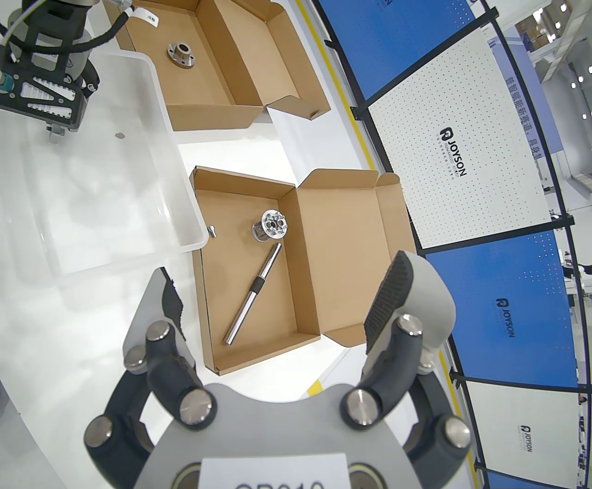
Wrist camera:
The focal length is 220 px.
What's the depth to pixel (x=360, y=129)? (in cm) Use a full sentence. The distance between the lens and pixel (x=360, y=129) is 198.3 centimetres.
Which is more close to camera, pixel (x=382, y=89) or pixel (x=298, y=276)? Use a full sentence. Between pixel (x=382, y=89) and pixel (x=298, y=276), the one closer to the camera is pixel (x=298, y=276).
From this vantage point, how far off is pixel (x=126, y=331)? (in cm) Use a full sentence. The camera is separated from pixel (x=126, y=331) by 30.8 centimetres.
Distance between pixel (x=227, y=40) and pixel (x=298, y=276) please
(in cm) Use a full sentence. The 3D distance between pixel (x=227, y=40) and pixel (x=298, y=276) comes to 53.4 centimetres.
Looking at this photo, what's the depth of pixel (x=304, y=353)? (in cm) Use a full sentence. From the viewpoint of this photo, pixel (x=304, y=353) is 48.3 centimetres away.
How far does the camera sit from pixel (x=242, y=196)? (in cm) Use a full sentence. Measured from the camera, pixel (x=242, y=196) is 46.1 centimetres away.
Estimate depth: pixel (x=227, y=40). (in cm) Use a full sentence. In this image, the depth of pixel (x=227, y=40) is roughly 45.1 centimetres.
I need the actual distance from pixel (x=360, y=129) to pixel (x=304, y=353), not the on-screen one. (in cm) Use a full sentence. The 3D distance between pixel (x=360, y=129) and pixel (x=304, y=353) comes to 206.0 centimetres.
